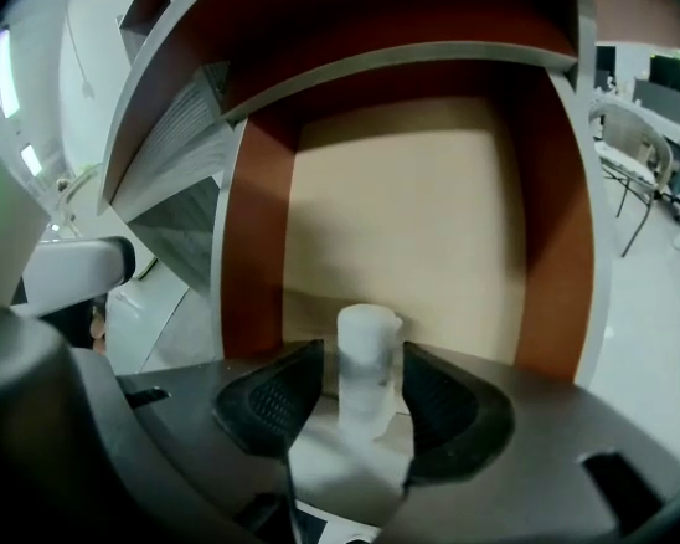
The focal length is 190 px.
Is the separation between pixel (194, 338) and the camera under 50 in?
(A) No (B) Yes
B
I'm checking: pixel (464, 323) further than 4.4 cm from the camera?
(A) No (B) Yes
B
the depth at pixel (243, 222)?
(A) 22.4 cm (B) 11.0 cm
B
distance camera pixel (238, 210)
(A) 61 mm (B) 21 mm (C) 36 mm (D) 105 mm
D
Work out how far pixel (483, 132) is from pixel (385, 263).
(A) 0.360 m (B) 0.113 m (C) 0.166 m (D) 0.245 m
B
